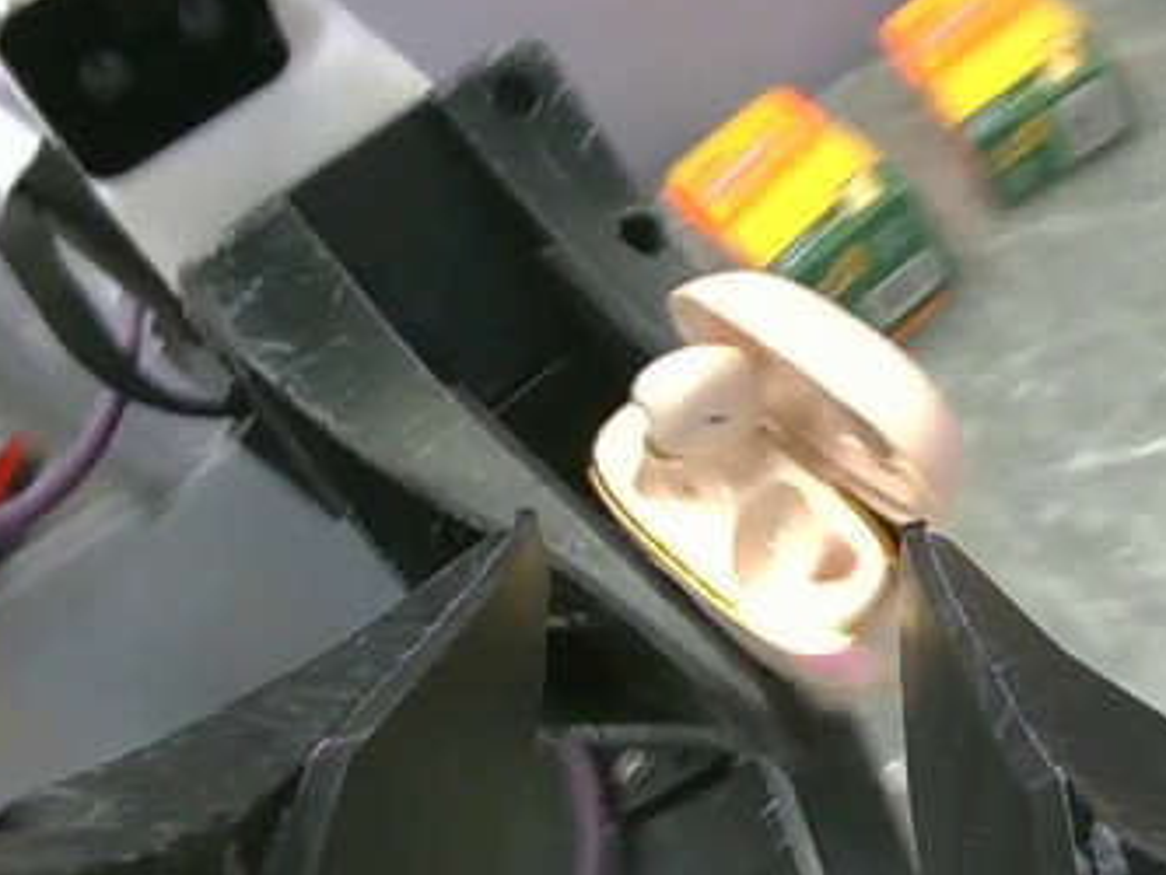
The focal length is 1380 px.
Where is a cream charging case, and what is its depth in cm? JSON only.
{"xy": [782, 551], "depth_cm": 18.5}
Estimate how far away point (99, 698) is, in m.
0.747
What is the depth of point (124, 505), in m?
0.849
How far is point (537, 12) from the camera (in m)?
0.730
